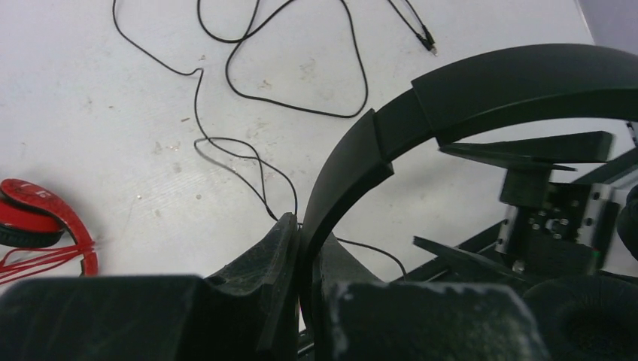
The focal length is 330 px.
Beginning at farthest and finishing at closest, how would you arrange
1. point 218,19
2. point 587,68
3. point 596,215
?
point 218,19
point 596,215
point 587,68

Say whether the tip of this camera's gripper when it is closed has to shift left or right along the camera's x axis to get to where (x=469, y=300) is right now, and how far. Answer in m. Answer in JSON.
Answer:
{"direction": "right", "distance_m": 0.021}

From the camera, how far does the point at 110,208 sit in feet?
1.420

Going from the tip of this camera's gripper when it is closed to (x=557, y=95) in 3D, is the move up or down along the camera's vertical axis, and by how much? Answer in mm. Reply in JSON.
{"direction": "up", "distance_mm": 33}

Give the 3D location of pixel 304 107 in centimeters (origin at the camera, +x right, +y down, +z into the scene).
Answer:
(-1.9, -11.6, 48.7)

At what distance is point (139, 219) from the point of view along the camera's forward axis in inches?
17.29

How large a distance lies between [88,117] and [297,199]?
304 millimetres

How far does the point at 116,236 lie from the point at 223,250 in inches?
5.55

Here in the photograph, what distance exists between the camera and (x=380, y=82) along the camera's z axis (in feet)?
1.677

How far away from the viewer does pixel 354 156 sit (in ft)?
0.266

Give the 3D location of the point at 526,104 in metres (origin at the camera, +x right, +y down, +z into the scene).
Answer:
(0.039, -0.015, 0.061)

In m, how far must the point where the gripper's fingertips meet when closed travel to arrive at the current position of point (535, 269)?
0.222

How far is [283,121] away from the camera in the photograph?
1.577 feet

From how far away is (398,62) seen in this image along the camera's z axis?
0.518 metres

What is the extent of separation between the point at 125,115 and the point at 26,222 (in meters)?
0.172

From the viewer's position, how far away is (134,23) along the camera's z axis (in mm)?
447

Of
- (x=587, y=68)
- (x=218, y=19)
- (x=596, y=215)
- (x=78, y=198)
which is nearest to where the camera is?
(x=587, y=68)

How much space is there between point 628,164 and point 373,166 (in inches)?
30.50

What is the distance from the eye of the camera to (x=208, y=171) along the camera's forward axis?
0.459 m

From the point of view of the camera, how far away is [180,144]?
0.453 m

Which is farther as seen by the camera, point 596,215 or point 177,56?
point 177,56

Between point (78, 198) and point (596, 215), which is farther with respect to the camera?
point (78, 198)

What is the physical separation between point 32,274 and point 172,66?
330 mm

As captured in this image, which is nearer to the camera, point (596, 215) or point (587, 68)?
point (587, 68)

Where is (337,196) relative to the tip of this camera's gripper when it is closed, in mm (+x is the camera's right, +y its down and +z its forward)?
(10, -14, -70)

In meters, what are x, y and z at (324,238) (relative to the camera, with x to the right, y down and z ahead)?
(0.002, 0.014, 0.088)

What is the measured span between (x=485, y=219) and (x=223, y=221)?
41.8 cm
